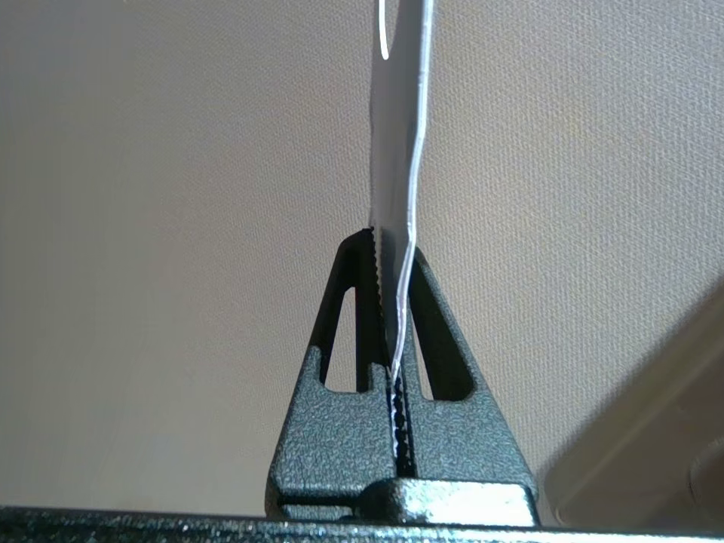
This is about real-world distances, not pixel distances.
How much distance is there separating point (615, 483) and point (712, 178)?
0.094 metres

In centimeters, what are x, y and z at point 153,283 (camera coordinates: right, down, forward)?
(-10.9, 0.7, 24.5)

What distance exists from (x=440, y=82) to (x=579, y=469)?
137 mm

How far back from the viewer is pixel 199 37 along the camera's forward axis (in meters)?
0.199

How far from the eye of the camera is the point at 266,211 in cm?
20.3

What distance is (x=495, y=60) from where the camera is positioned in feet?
0.497

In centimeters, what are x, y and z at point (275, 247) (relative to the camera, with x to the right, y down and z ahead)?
(-3.7, -1.0, 20.5)

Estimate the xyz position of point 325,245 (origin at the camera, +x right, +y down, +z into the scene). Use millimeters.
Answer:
(-15, -10, 194)

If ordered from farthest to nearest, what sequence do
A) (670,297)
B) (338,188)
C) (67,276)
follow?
1. (67,276)
2. (338,188)
3. (670,297)

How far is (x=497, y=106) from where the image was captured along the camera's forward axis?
0.154m

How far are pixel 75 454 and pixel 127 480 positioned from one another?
0.176 feet

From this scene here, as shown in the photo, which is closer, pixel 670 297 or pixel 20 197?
pixel 670 297

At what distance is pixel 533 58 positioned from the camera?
147 mm

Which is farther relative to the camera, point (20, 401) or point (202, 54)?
point (20, 401)

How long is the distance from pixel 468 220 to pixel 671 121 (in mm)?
61

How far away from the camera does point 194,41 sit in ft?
0.660

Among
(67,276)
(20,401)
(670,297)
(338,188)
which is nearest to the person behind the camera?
(670,297)

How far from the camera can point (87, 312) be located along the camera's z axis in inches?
10.89

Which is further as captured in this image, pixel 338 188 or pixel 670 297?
pixel 338 188

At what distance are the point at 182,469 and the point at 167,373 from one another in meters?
0.058

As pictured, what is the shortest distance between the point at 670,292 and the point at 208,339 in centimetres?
19.0

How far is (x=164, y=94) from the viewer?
21.5 cm

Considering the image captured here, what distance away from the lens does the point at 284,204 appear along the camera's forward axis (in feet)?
0.650
